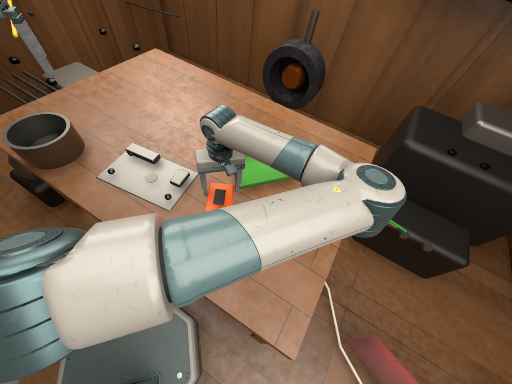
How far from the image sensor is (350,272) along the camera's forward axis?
5.012ft

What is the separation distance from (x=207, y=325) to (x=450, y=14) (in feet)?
8.28

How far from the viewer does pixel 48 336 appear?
0.18 m

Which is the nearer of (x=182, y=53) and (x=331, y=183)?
(x=331, y=183)

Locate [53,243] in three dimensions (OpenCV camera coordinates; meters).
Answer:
(-0.185, 0.047, 0.199)

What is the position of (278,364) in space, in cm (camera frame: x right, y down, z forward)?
(12.3, 94.4, 119.5)

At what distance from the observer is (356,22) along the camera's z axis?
5.706 ft

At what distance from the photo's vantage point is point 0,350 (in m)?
0.17

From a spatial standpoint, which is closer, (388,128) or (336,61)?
(336,61)

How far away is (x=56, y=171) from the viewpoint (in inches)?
35.97

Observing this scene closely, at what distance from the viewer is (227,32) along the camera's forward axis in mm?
2348

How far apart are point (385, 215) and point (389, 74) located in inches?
81.99

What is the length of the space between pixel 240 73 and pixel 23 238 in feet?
9.23

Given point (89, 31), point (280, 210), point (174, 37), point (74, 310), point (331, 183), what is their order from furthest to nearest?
point (174, 37), point (89, 31), point (331, 183), point (280, 210), point (74, 310)

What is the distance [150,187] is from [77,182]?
293 mm

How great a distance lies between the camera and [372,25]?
1702 mm

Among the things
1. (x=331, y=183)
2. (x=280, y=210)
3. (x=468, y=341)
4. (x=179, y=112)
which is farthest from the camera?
(x=468, y=341)

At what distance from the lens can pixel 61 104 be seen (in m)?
1.14

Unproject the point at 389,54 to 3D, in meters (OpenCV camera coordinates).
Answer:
(1.081, -1.113, 1.768)

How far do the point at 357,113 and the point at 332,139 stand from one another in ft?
4.15

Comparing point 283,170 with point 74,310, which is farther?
point 283,170

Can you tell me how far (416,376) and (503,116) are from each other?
158.8cm

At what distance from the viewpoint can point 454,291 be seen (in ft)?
5.04
